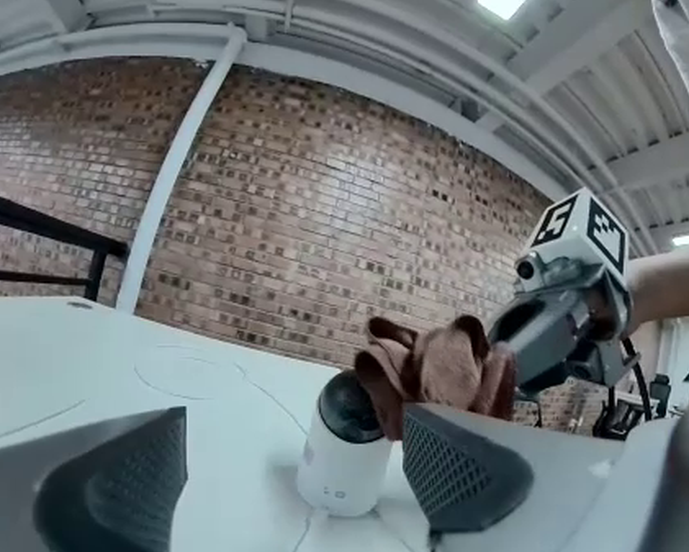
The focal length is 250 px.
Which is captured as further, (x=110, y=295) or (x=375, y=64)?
(x=375, y=64)

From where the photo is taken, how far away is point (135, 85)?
1074 millimetres

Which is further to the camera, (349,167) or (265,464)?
(349,167)

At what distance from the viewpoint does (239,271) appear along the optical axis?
1.214 metres

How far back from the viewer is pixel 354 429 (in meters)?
0.162

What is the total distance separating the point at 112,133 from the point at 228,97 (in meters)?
0.791

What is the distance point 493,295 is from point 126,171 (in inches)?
99.19

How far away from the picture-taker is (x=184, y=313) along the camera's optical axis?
1.108 meters

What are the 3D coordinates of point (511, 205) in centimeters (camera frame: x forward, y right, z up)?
(183.4, 134.3, 56.1)

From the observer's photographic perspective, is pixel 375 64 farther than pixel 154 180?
Yes

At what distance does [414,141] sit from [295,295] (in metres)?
1.309

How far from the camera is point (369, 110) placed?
1530 mm

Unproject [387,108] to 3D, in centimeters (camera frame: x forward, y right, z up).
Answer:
(157.2, 32.8, 115.4)

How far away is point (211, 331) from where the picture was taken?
114.5 cm

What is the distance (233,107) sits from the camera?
1268mm

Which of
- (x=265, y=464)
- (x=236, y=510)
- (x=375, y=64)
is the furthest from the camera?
(x=375, y=64)

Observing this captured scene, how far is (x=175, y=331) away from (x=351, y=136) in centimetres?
147.2

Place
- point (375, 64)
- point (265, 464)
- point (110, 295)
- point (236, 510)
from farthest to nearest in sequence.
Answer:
point (375, 64) > point (110, 295) > point (265, 464) > point (236, 510)

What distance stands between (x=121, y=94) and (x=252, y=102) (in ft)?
3.123

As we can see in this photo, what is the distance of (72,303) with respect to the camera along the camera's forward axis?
0.382 meters

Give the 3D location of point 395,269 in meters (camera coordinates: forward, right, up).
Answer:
(1.475, 0.300, 0.039)

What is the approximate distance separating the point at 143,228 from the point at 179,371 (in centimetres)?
100.0

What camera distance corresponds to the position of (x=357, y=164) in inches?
57.63
